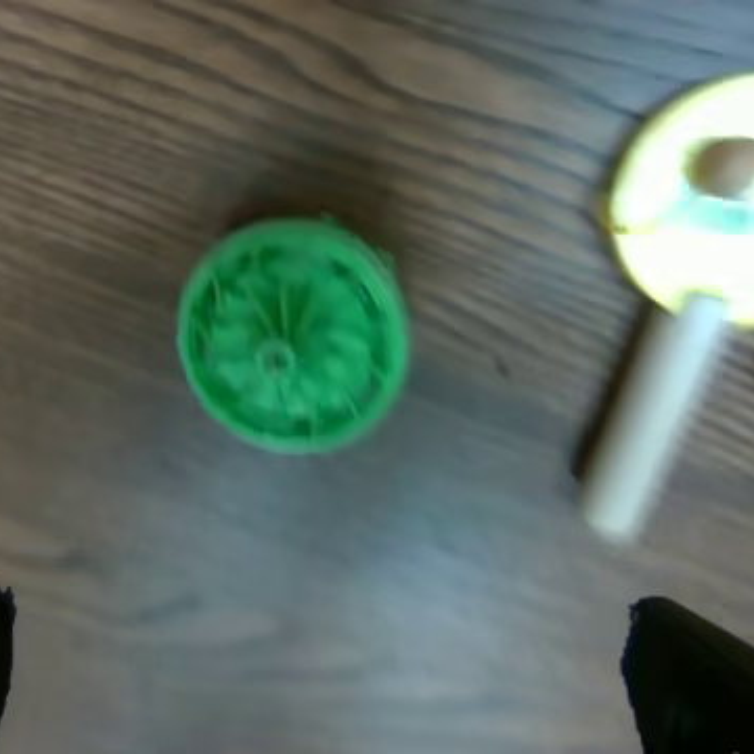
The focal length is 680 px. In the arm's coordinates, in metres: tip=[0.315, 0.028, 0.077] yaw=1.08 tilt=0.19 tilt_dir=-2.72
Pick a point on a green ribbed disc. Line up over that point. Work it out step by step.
Green ribbed disc: pixel (290, 338)
Where the gripper would land: (360, 441)
Gap right in the image ≈ -0.016 m
Gap up in the image ≈ 0.023 m
Image right, in the arm's axes = (cos(yaw), sin(yaw)) = (cos(1.08), sin(1.08)) = (0.471, 0.882)
Image up, in the arm's axes = (-sin(yaw), cos(yaw)) = (-0.882, 0.471)
Move = gap right · image right + gap up · image up = -0.016 · (0.471, 0.882) + 0.023 · (-0.882, 0.471) = (-0.028, -0.003) m
Goal = tip + move = (0.315, 0.028) + (-0.028, -0.003) = (0.287, 0.025) m
Length of the move = √((-0.028)² + (-0.003)²) = 0.028 m
Lined up before the move (within 0.02 m)? 0.028 ≥ 0.02, so no
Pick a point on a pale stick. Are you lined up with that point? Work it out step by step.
Pale stick: pixel (656, 422)
Where the gripper would land: (360, 441)
Gap right in the image ≈ 0.064 m
Gap up in the image ≈ 0.006 m
Image right, in the arm's axes = (cos(yaw), sin(yaw)) = (cos(1.08), sin(1.08)) = (0.471, 0.882)
Image up, in the arm's axes = (-sin(yaw), cos(yaw)) = (-0.882, 0.471)
Move = gap right · image right + gap up · image up = 0.064 · (0.471, 0.882) + 0.006 · (-0.882, 0.471) = (0.025, 0.059) m
Goal = tip + move = (0.315, 0.028) + (0.025, 0.059) = (0.340, 0.087) m
Length of the move = √(0.025² + 0.059²) = 0.064 m
Lined up (within 0.02 m)? 0.064 ≥ 0.02, so no
